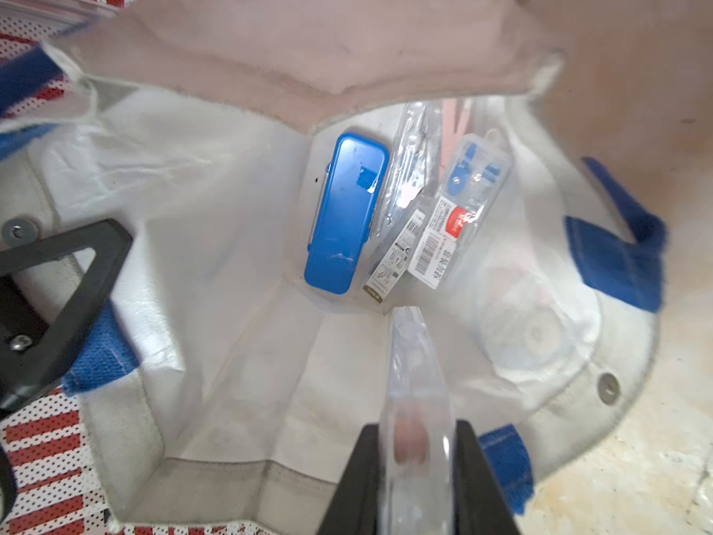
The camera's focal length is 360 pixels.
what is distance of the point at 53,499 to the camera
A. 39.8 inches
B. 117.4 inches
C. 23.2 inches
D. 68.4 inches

C.

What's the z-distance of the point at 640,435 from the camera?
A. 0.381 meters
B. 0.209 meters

B.

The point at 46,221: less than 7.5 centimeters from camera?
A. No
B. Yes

A.

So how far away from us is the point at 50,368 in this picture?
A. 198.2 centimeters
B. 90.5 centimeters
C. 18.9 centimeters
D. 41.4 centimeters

C.

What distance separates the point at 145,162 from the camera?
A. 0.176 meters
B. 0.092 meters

A.

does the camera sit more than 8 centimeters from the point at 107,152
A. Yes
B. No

A.

